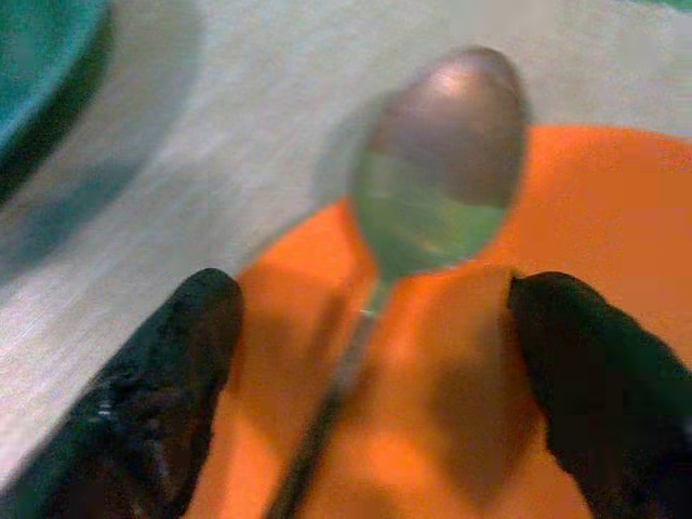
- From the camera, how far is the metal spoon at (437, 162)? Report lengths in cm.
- Its depth is about 11.0 cm.
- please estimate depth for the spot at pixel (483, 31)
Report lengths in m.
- Depth: 0.160 m.
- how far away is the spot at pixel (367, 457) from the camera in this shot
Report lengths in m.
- Estimated at 0.091 m.
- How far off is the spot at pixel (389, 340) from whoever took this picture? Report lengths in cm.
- I'd estimate 10.3 cm.
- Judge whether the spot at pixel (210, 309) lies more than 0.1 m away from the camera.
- Nope
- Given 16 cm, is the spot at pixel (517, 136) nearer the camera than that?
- Yep
